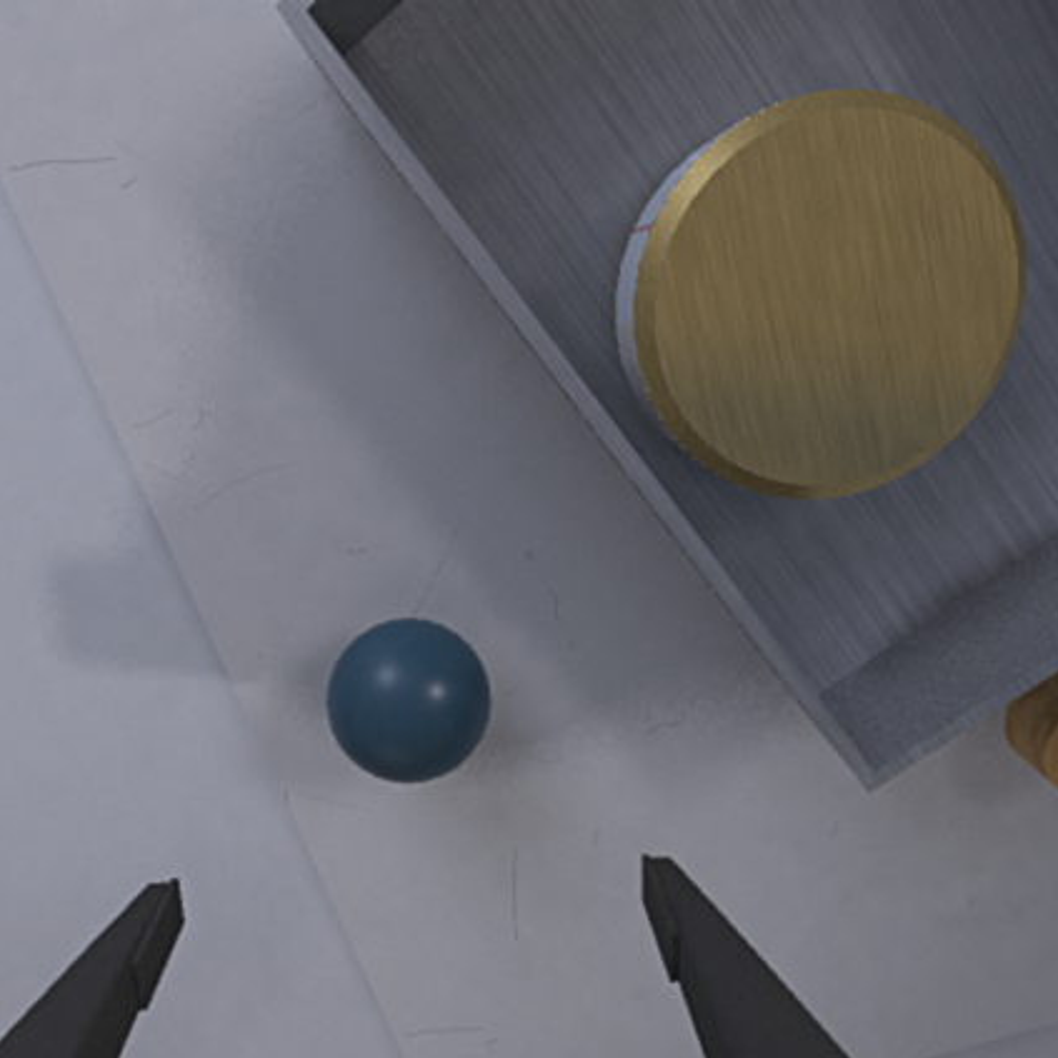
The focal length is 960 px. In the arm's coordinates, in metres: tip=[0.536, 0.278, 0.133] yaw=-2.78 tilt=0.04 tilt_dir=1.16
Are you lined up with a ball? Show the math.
Ball: pixel (408, 701)
Spot straight below the gripper: (426, 745)
Offset right in the image ≈ -0.003 m
Offset up in the image ≈ 0.011 m
Image right, in the arm's axes = (cos(yaw), sin(yaw)) = (cos(-2.78), sin(-2.78)) = (-0.935, -0.354)
Image up, in the arm's axes = (-sin(yaw), cos(yaw)) = (0.354, -0.935)
Move = offset right × image right + offset up × image up = -0.003 × (-0.935, -0.354) + 0.011 × (0.354, -0.935) = (0.007, -0.009) m
New position = tip + move = (0.536, 0.278) + (0.007, -0.009) = (0.543, 0.269) m
Length of the move = √(0.007² + (-0.009)²) = 0.011 m
Lined up (within 0.02 m)? 0.011 < 0.02, so yes
